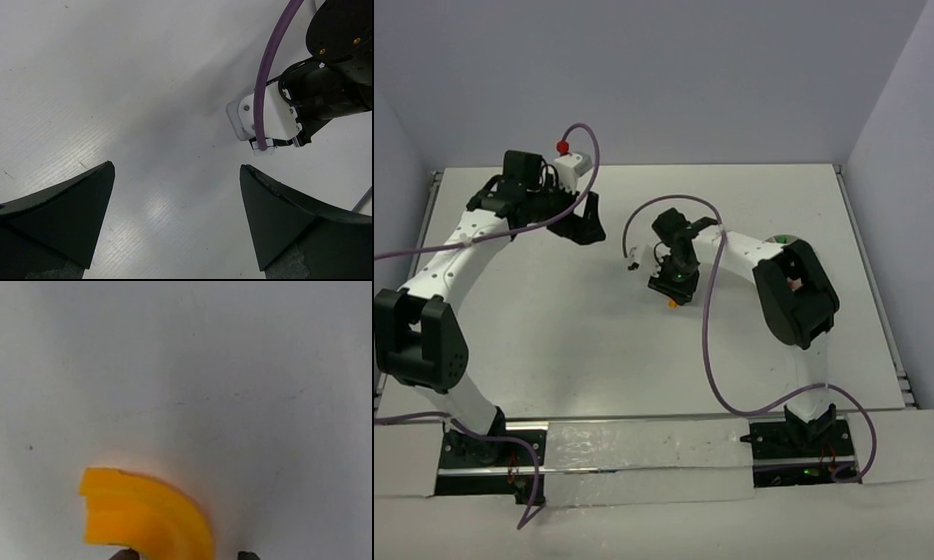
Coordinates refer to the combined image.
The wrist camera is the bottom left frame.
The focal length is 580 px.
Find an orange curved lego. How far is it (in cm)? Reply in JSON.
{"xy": [149, 525], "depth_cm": 14.1}
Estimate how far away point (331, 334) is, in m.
0.12
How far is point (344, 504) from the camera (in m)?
0.14
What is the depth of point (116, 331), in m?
0.12
